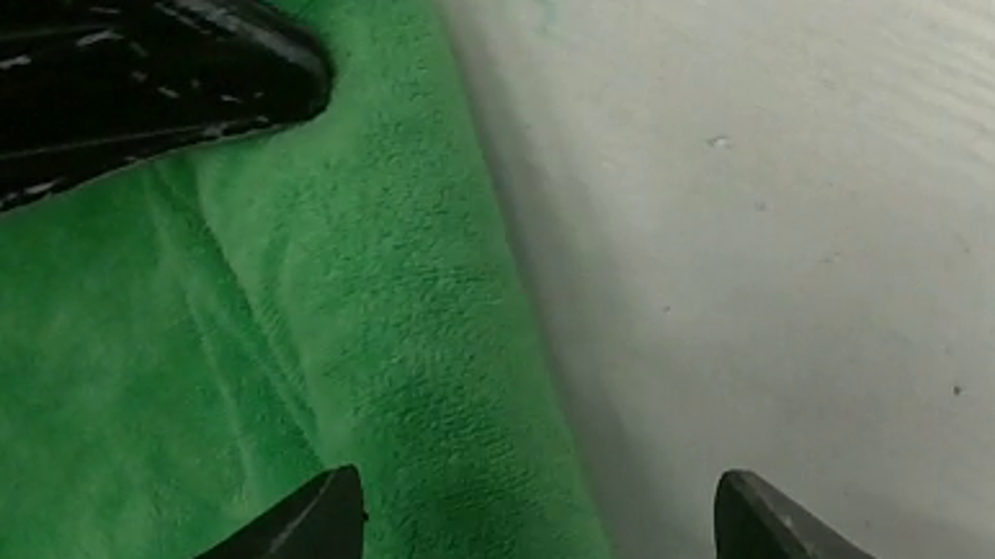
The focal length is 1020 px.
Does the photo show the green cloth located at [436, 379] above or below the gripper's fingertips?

In the photo, the green cloth located at [436, 379] is above the gripper's fingertips.

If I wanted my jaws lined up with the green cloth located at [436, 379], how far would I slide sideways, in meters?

0.018 m left.

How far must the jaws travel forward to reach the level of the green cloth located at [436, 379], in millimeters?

Around 30 mm forward.

